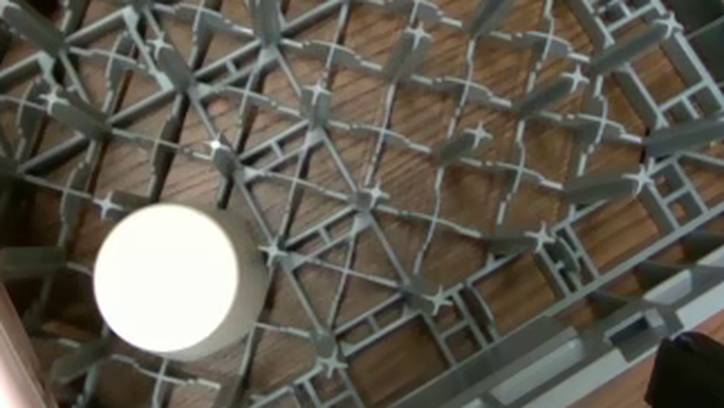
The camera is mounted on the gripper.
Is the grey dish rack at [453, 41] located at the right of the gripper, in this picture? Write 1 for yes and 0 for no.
1
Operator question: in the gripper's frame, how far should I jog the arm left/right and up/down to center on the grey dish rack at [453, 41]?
8.0cm right and 6.6cm down.
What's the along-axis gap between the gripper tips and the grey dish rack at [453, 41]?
About 32.3cm.
